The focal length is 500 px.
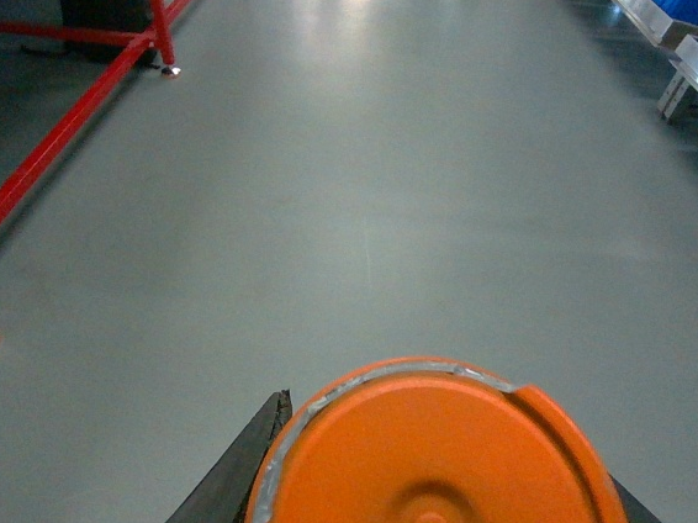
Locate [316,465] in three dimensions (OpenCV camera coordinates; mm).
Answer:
(-4, 27, 64)

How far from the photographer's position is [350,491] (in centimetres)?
6.2

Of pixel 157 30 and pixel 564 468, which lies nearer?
pixel 564 468

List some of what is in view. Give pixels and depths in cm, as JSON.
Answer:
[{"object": "orange cap", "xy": [440, 463], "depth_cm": 6.3}]

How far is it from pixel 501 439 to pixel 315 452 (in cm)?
2.5

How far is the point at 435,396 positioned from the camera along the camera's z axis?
0.216ft

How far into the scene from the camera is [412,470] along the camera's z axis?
0.062m

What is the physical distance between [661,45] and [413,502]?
2.549m

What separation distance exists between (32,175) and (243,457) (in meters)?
1.628

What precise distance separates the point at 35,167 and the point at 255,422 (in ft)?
5.337

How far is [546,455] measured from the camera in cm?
6.3

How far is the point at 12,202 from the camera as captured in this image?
133.4 centimetres

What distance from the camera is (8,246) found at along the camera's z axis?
1.393 meters

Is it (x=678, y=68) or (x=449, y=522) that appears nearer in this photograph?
(x=449, y=522)

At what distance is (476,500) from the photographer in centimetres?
6.1

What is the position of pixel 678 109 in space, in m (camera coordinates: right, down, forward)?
(1.435, -0.664, 2.140)

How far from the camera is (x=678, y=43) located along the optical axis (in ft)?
6.760

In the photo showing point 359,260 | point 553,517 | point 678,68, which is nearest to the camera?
point 553,517
